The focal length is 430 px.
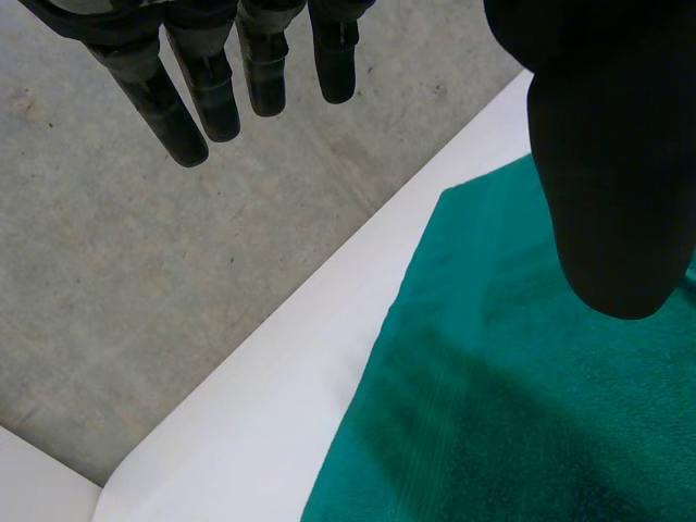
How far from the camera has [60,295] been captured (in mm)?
556

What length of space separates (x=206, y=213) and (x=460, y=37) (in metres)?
0.48

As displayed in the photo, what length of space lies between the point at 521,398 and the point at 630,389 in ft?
0.18

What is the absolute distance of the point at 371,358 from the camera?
1.196 ft

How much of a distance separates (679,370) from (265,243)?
52.6 cm

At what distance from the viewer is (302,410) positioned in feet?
1.26

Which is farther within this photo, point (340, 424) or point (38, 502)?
point (38, 502)

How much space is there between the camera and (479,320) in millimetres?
306

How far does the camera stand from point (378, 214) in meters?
0.66

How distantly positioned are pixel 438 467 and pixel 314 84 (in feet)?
1.78

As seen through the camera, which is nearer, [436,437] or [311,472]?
[436,437]

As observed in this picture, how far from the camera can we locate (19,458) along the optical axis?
0.53 m

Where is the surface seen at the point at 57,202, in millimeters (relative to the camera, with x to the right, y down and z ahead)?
(-371, -79, 538)

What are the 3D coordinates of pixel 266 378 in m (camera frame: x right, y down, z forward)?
(-0.094, 0.131, 0.489)

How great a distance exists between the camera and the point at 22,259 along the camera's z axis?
53.5 cm

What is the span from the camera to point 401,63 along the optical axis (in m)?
0.65

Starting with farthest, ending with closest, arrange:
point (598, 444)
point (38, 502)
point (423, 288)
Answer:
1. point (38, 502)
2. point (423, 288)
3. point (598, 444)

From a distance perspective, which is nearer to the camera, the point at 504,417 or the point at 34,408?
the point at 504,417

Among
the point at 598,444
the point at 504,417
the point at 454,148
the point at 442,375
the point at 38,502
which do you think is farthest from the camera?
the point at 454,148

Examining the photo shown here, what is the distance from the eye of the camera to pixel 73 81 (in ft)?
1.71

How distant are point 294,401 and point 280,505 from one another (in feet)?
0.35

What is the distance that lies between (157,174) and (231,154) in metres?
0.10

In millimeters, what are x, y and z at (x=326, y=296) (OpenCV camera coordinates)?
(-29, 41, 551)
